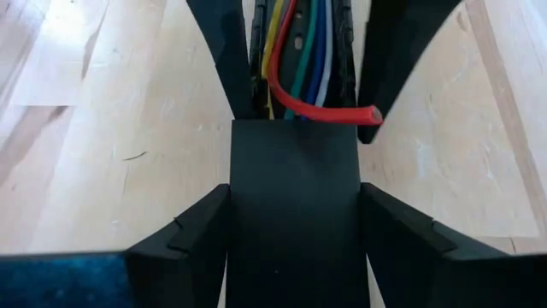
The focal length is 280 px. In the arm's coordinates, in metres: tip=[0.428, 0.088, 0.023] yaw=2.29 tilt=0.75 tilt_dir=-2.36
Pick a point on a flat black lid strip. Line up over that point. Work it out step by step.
Flat black lid strip: pixel (295, 205)
Spot straight below the gripper: (298, 200)
Gap right in the picture ≈ -0.001 m
Gap up in the picture ≈ -0.004 m
Picture right, in the arm's axes = (cos(yaw), sin(yaw)) = (cos(2.29), sin(2.29)) = (-0.659, 0.752)
Picture up, in the arm's axes = (-sin(yaw), cos(yaw)) = (-0.752, -0.659)
Move = gap right · picture right + gap up · picture up = -0.001 · (-0.659, 0.752) + (-0.004) · (-0.752, -0.659) = (0.004, 0.002) m
New position = tip + move = (0.428, 0.088) + (0.004, 0.002) = (0.432, 0.090) m
Distance to move = √(0.004² + 0.002²) = 0.004 m
Lined up before moving (within 0.02 m)? 0.004 < 0.02, so yes
